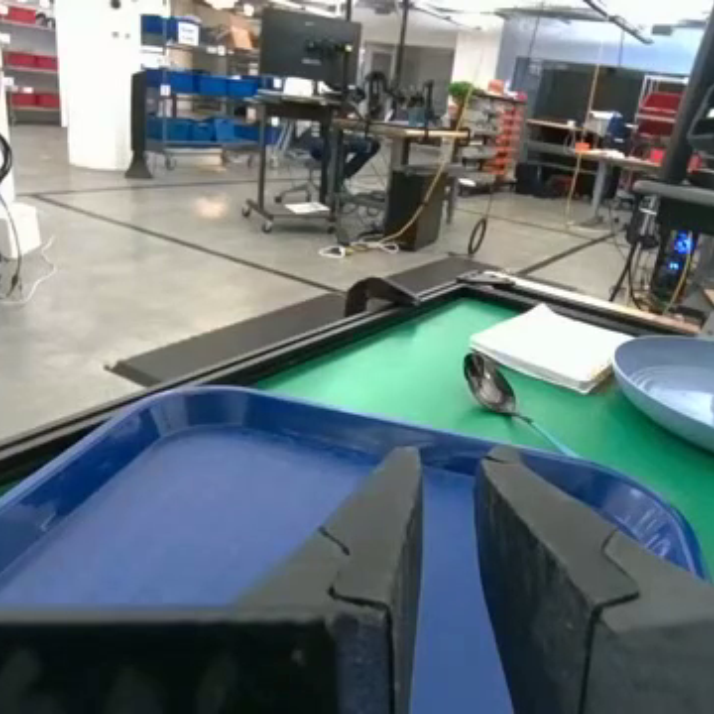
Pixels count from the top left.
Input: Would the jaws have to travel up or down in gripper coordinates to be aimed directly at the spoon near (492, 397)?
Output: down
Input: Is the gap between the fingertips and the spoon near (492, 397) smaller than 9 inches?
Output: no
